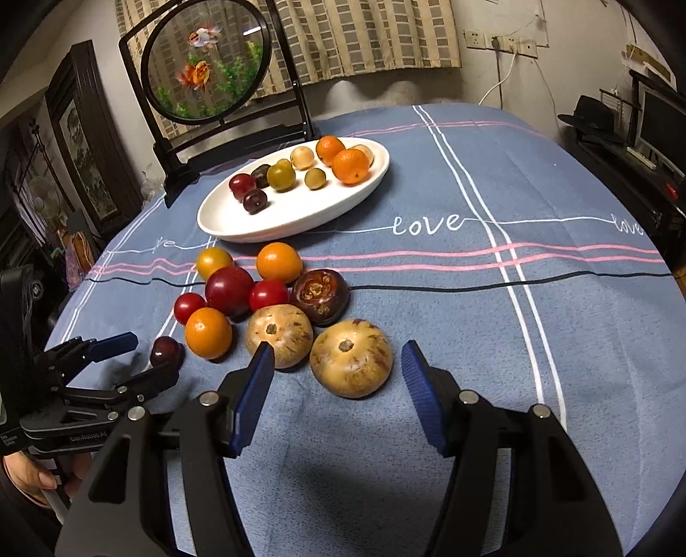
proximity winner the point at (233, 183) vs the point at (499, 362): The point at (499, 362).
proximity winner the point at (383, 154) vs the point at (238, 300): The point at (238, 300).
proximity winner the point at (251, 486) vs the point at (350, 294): The point at (251, 486).
